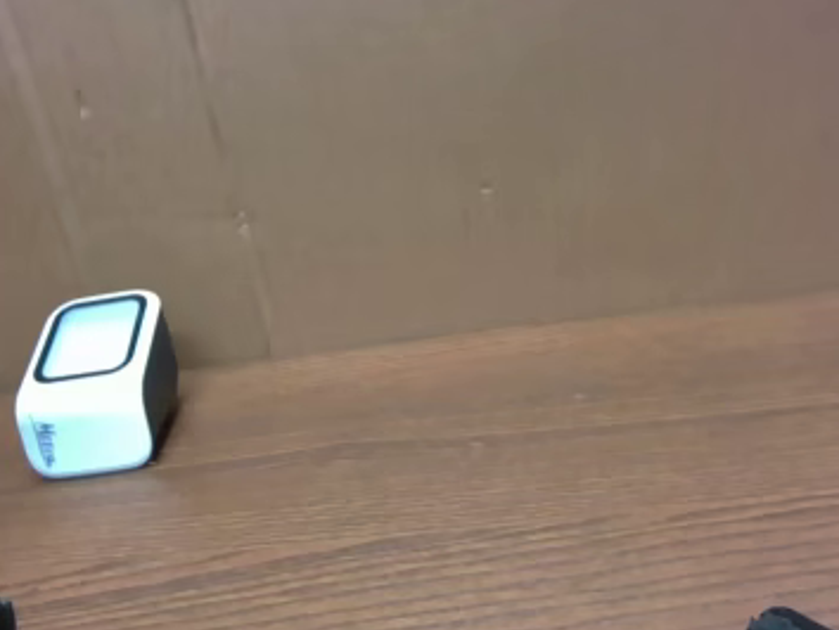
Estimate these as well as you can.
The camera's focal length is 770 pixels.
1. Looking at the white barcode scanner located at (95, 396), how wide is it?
4.3 inches
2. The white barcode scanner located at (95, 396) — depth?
19.9 inches
